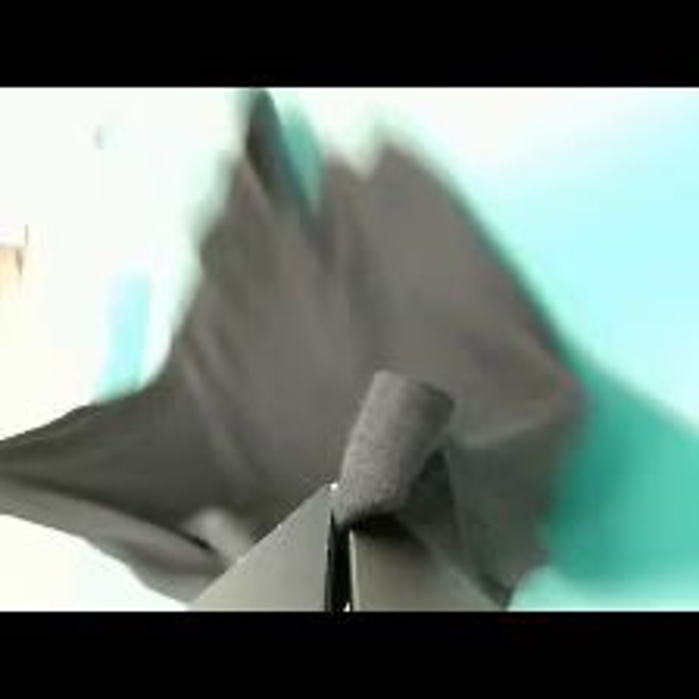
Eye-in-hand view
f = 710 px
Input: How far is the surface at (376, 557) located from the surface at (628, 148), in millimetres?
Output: 296 mm
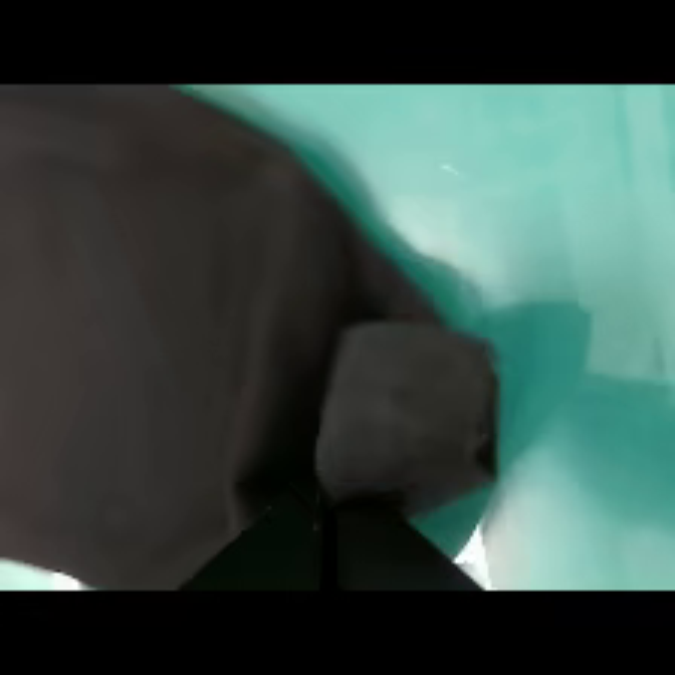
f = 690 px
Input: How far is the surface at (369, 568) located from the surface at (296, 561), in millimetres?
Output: 13 mm
